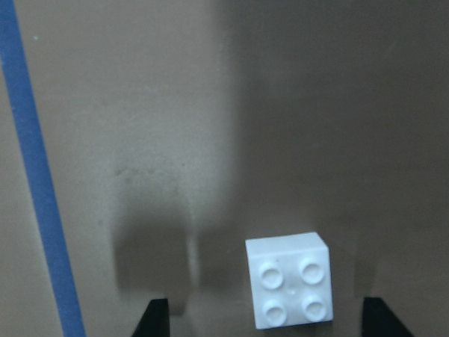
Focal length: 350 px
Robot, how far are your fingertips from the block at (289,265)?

0.030 m

